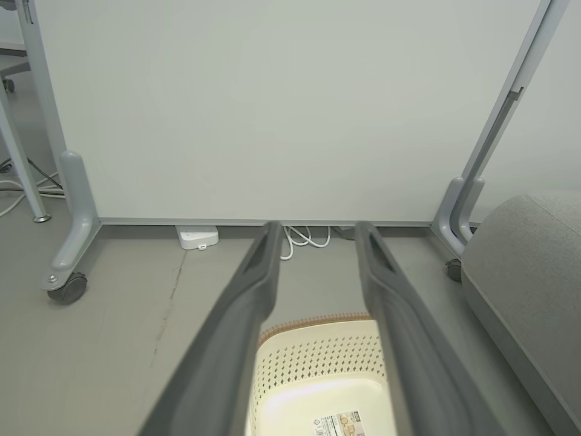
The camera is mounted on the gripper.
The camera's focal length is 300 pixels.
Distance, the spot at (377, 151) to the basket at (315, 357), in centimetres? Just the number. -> 48.9
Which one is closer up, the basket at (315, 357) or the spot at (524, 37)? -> basket at (315, 357)
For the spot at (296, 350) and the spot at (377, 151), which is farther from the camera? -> spot at (377, 151)
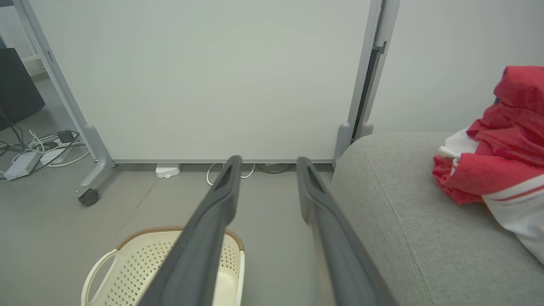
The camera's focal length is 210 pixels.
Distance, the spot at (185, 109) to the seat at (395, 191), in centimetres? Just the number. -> 65.9
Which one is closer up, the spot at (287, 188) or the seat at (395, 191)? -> seat at (395, 191)
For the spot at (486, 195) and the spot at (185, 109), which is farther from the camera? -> spot at (185, 109)
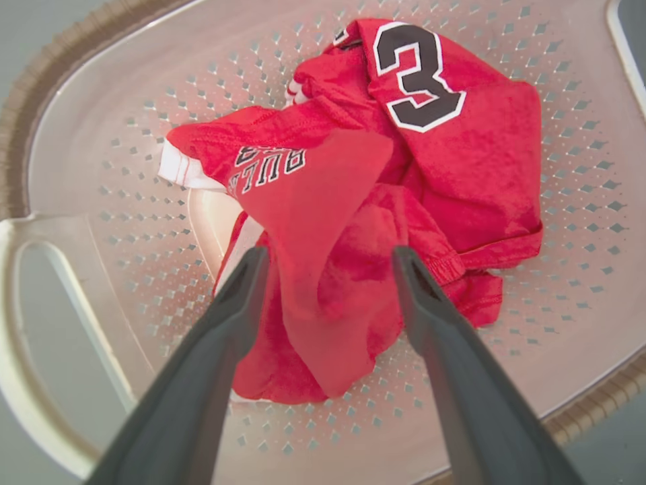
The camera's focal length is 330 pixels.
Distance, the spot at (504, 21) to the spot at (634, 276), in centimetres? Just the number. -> 16.0
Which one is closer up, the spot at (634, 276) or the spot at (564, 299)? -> spot at (634, 276)
